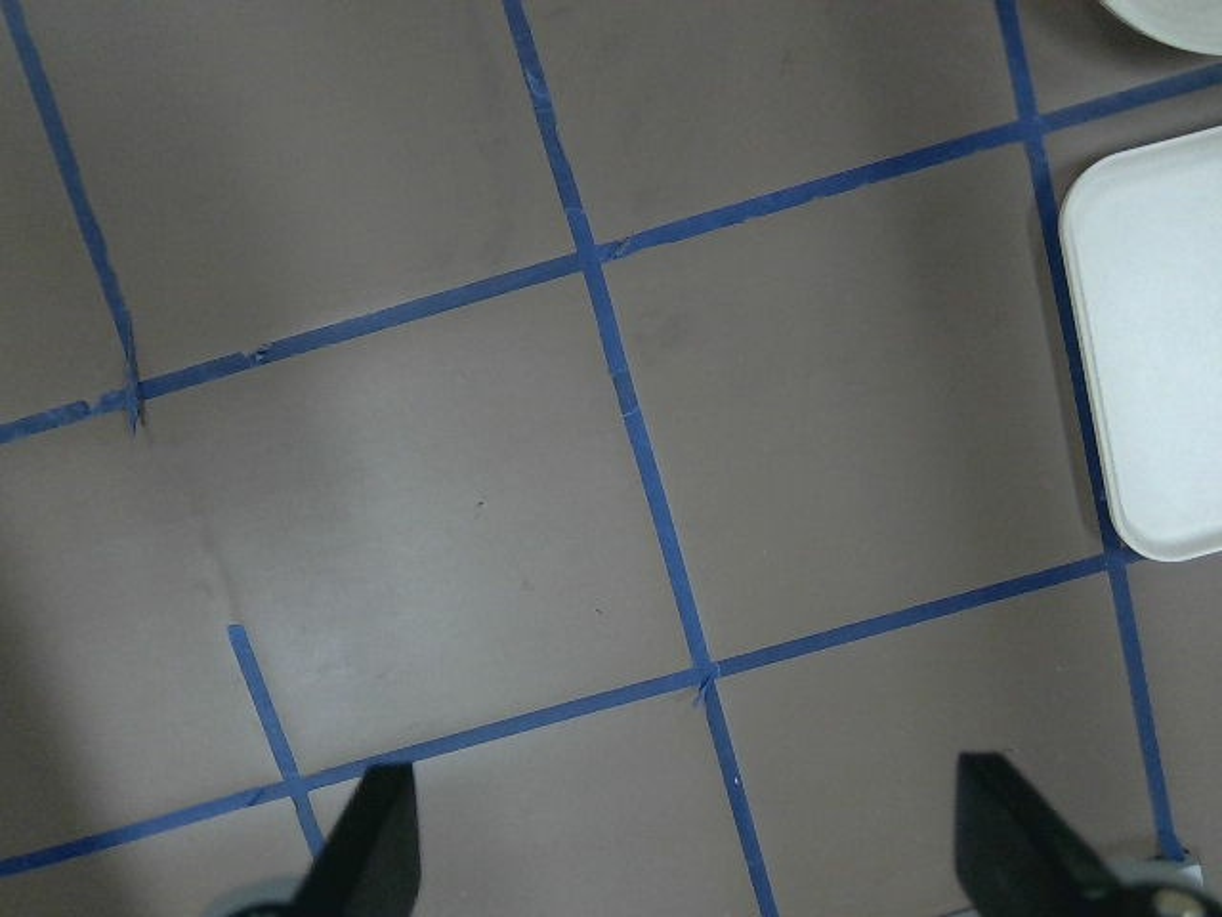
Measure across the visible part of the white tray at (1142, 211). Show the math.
Physical span ≈ 21.6 cm
Edges: (1140, 148), (1140, 553)
Span in pixels = 553 - 148 = 405 px
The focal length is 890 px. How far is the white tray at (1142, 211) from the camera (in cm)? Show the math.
Distance from the camera = focal length × physical span / span in pixels = 890 × 21.6 / 405 = 47.5 cm
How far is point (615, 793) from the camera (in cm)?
51.6
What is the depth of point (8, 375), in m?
0.47
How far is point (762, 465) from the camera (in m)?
0.48
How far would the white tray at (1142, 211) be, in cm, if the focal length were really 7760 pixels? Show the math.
Distance from the camera = focal length × physical span / span in pixels = 7760 × 21.6 / 405 = 413.9 cm
